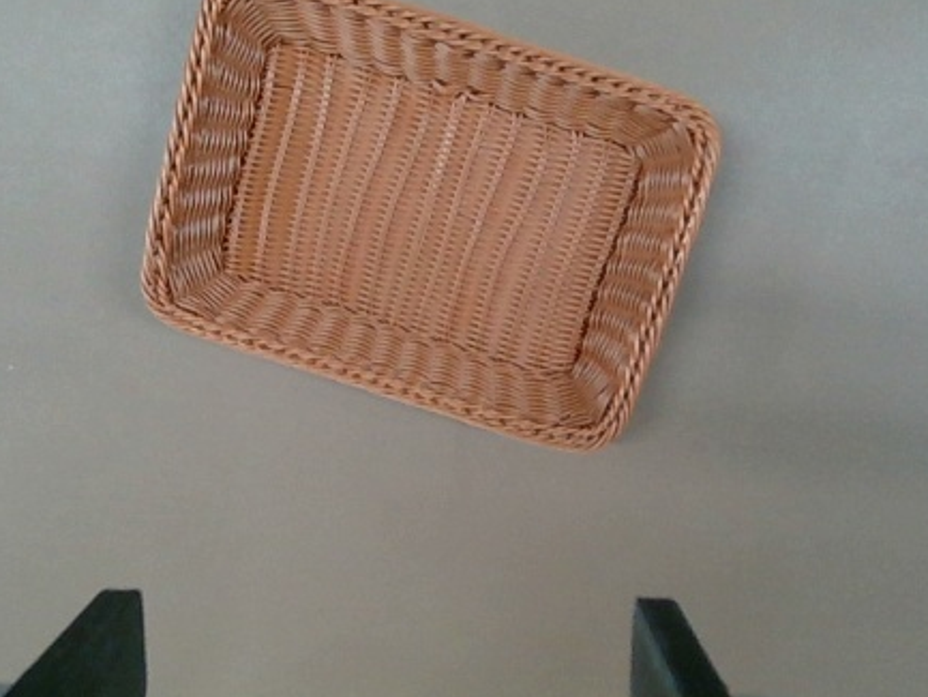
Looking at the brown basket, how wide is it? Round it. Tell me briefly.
About 34 centimeters, judging by the image.
